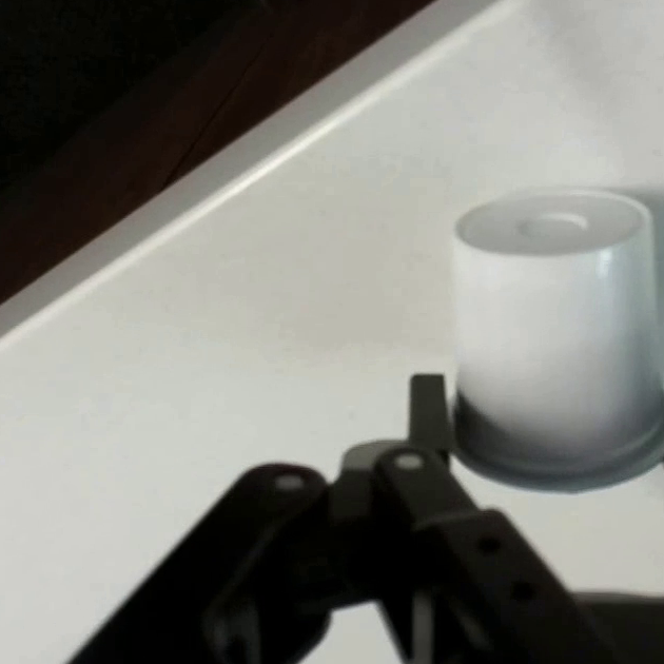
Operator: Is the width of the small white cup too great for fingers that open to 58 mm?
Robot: No.
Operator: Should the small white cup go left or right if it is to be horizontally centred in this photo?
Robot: left
